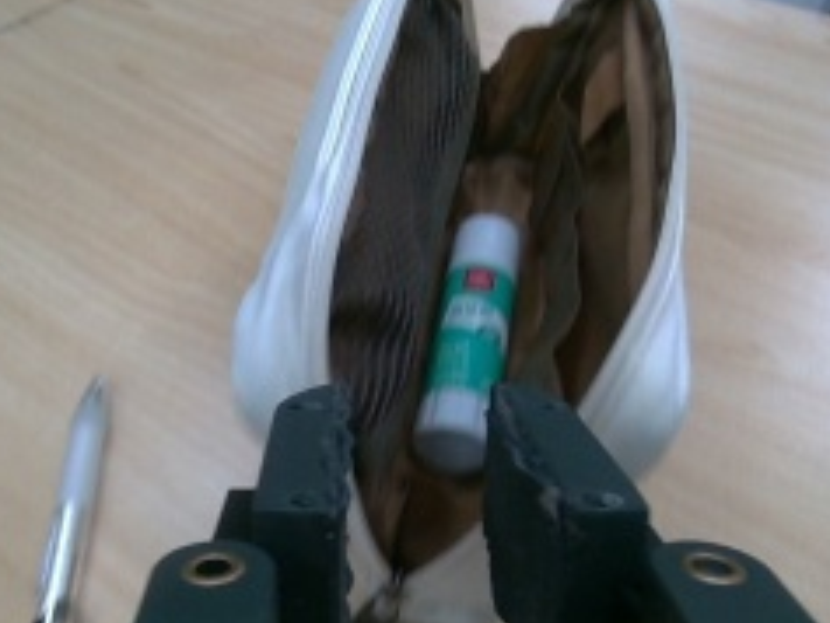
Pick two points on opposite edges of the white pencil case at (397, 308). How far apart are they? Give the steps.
True size ≈ 8.7 cm
Opposite edges: (243, 308), (684, 308)
Size in pixels = 684 − 243 = 441 px
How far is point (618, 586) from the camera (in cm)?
7.6
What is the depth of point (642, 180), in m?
0.178
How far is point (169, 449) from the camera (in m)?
0.255
